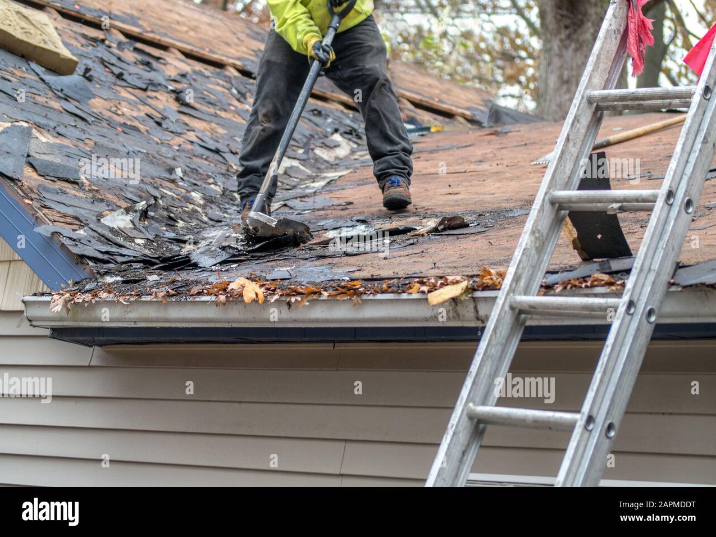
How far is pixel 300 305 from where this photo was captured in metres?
3.09

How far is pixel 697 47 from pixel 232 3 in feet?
70.9

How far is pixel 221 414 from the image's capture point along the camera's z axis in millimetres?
4130

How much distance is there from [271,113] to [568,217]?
268cm

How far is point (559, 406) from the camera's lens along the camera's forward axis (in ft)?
11.0

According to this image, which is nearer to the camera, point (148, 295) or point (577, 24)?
point (148, 295)

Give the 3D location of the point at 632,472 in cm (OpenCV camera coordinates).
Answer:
(115, 85, 318)

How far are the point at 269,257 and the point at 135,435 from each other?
131cm

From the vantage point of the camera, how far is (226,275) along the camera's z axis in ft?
12.3

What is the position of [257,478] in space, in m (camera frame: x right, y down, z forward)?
(-0.53, 1.11, 4.00)

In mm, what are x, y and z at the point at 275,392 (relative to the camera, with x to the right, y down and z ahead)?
(-434, 654, 3981)

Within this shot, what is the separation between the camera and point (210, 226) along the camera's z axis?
17.1 feet

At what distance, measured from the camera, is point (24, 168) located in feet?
14.6

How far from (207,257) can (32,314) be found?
938 mm

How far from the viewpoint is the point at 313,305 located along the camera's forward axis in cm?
308

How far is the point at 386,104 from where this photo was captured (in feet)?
16.0

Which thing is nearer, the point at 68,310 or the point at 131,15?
the point at 68,310

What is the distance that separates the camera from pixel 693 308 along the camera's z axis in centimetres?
238

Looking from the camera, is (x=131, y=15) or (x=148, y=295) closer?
(x=148, y=295)

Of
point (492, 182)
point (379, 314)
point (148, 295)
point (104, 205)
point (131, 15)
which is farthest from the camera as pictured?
point (131, 15)

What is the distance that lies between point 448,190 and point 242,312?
257cm

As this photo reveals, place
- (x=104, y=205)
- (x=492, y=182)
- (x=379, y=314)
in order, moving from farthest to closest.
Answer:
(x=492, y=182) > (x=104, y=205) > (x=379, y=314)

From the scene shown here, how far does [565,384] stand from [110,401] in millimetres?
2635
